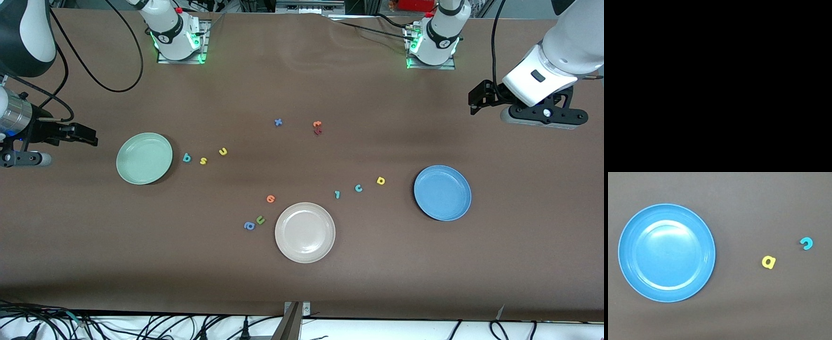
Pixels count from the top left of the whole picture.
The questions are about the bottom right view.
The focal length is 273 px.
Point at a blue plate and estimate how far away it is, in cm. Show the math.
Position in the image: (666, 253)
Endpoints: (667, 203), (667, 302)
Size in pixels = 302 - 203 = 99 px
Physical size ≈ 19.8 cm
Depth = focal length × physical size / size in pixels = 273 × 19.8 / 99 = 54.6 cm
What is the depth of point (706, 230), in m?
0.54
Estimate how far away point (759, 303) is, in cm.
58.4
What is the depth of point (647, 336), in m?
0.61
